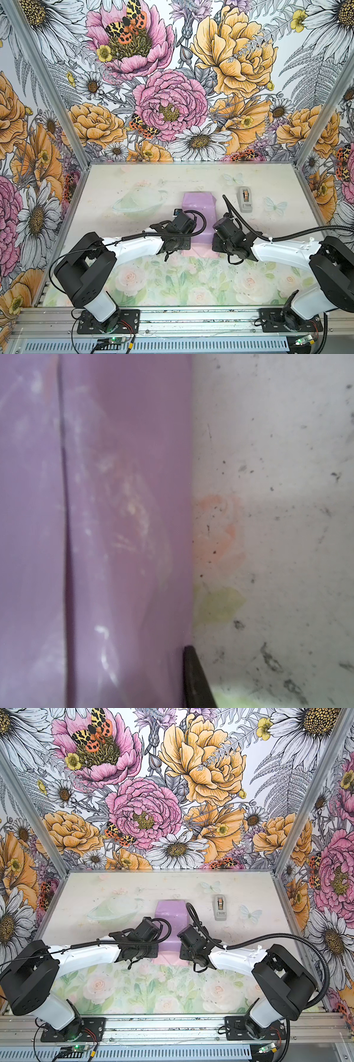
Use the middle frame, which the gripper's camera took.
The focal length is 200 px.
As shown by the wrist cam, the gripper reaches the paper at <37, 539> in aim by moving up.
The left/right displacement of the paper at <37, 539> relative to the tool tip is 40 mm left.
